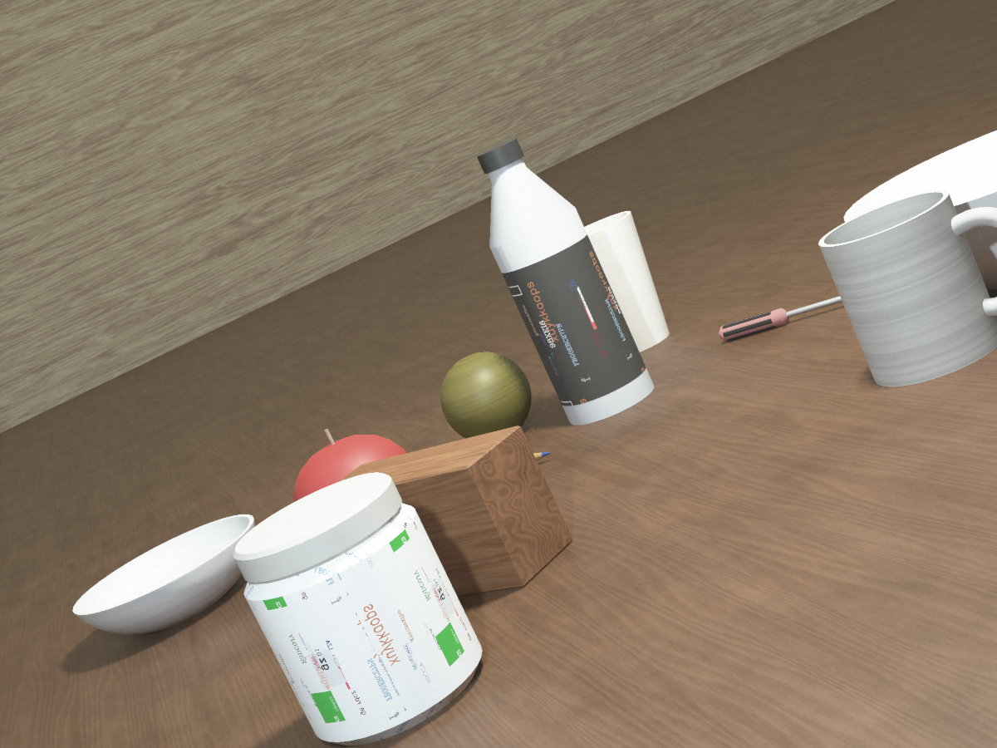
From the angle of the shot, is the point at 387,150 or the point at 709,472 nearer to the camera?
the point at 709,472

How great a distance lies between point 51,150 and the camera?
324.9 cm

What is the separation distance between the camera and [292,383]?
73.67 inches

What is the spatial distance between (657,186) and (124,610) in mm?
1394

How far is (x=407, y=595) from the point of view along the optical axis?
2.041 ft

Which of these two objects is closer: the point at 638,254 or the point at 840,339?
the point at 840,339

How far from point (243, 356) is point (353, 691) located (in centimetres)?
190.9

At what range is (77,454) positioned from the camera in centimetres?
218.1

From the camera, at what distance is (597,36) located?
3.604m

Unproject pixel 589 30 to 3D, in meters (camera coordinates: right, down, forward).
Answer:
(0.226, -0.855, 3.597)

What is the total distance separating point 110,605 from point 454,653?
45.9 centimetres

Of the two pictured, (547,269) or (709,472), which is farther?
(547,269)

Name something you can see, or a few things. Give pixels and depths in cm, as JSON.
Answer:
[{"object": "ball", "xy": [485, 395], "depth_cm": 102.5}, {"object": "jar", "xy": [358, 610], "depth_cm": 61.2}]

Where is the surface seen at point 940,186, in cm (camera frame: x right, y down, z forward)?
(29.7, -12.6, 97.0)

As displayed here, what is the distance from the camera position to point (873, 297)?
763 millimetres

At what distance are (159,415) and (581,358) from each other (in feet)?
4.402

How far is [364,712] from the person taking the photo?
2.037 ft

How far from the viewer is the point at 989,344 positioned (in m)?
0.764
